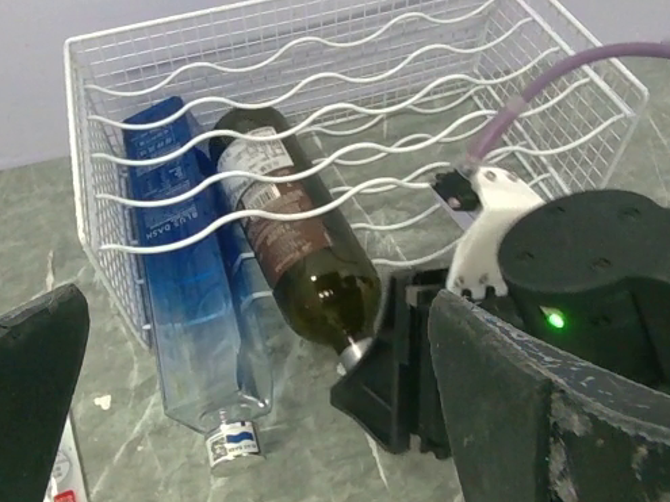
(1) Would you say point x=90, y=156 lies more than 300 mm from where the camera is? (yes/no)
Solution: Yes
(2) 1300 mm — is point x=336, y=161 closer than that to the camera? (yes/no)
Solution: Yes
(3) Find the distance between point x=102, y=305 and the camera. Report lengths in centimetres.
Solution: 46.2 cm
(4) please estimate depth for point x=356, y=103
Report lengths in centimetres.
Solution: 58.2 cm
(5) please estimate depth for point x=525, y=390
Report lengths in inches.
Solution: 3.8 in
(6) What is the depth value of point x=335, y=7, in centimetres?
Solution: 48.4 cm
